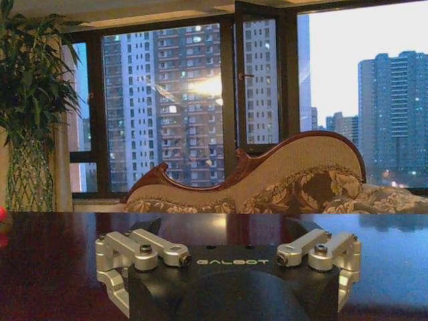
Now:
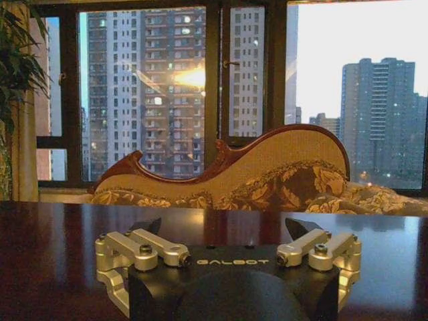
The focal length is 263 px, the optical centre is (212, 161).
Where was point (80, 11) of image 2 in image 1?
[104, 35]
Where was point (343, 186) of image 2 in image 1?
[359, 188]
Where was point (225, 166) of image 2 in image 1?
[246, 173]
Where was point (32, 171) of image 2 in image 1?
[66, 184]
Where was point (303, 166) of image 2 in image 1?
[320, 171]
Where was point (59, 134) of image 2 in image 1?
[89, 149]
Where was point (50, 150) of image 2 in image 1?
[80, 164]
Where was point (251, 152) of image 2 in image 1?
[269, 159]
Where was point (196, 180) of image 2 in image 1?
[219, 187]
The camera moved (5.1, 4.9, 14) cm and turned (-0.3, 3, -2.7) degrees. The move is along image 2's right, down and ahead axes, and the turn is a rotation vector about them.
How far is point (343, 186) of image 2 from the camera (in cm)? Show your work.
In image 1: (359, 188)
Lens distortion: small
With the camera's turn undone = (359, 188) rotated by (0.3, -3, 2.7) degrees = (340, 192)
Parallax in y = 192 - 186 = 6 px, too small to triangulate
Depth by eye ≈ 130.1 cm
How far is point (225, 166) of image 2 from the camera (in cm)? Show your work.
In image 1: (246, 173)
Lens distortion: small
With the camera's turn undone = (246, 173) rotated by (0.3, -3, 2.7) degrees = (232, 173)
Parallax in x = 232 - 225 = 7 px, too small to triangulate
Depth by eye ≈ 165.0 cm
